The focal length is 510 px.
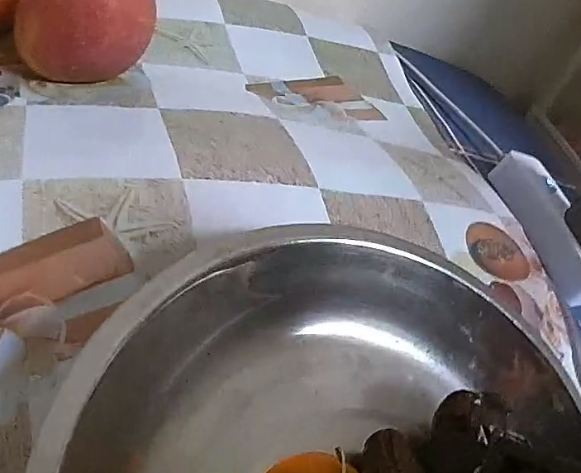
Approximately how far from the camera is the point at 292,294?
0.183m

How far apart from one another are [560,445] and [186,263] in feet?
0.589

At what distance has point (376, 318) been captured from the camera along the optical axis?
0.667ft

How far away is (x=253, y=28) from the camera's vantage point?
35.9cm

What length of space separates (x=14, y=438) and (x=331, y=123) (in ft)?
0.809

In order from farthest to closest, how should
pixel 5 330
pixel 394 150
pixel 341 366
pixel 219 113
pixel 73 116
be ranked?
1. pixel 394 150
2. pixel 219 113
3. pixel 73 116
4. pixel 341 366
5. pixel 5 330

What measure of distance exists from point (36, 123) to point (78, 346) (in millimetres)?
117

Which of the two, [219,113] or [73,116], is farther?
[219,113]

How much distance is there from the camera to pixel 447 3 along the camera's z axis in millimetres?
471

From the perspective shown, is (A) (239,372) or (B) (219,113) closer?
(A) (239,372)

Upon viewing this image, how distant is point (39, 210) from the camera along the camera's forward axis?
17.6cm

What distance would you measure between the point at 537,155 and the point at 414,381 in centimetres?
36.8

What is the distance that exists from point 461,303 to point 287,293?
8.0 centimetres

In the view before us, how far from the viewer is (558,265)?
1.039ft

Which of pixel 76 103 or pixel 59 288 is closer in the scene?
pixel 59 288

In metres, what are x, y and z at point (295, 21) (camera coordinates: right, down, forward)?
(0.010, -0.173, 0.384)

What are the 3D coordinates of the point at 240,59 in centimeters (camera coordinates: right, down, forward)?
(-2.9, -12.2, 33.1)

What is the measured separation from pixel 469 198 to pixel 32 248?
0.245 m

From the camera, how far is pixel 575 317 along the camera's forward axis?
11.88 inches

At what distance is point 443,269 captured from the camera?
0.679ft

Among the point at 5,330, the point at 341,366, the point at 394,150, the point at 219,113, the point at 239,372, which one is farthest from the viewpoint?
the point at 394,150

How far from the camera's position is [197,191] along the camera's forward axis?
8.32 inches

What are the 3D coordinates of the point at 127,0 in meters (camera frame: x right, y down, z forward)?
(-0.073, -0.123, 0.228)
